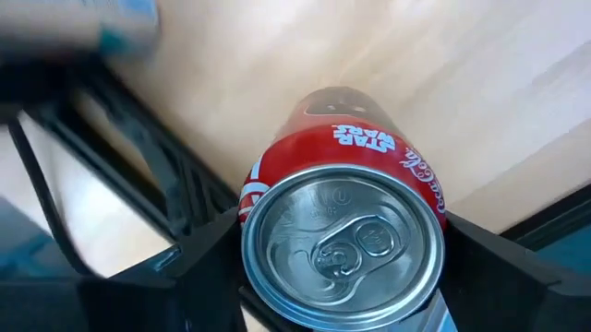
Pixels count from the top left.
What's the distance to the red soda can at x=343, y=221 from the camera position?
Approximately 8.1 centimetres
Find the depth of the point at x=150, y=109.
Approximately 25.0 centimetres
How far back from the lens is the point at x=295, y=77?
Approximately 22.6 centimetres
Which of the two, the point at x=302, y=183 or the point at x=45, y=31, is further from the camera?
The point at x=45, y=31
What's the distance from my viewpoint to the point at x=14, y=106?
Approximately 19.5 centimetres
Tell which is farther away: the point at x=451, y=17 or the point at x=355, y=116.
The point at x=451, y=17
